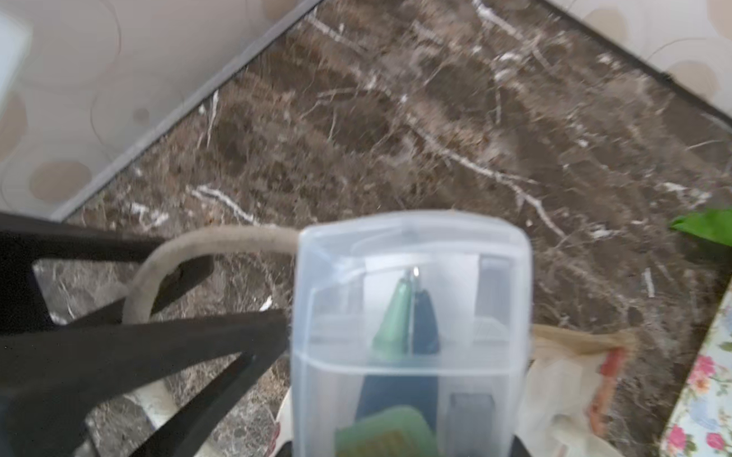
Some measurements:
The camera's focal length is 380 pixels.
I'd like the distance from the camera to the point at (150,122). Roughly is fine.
about 50 centimeters
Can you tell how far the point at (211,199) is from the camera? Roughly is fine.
about 41 centimeters
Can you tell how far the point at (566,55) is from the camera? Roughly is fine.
about 42 centimeters
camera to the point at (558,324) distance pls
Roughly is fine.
about 32 centimeters
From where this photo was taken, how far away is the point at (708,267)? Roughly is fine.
about 32 centimeters
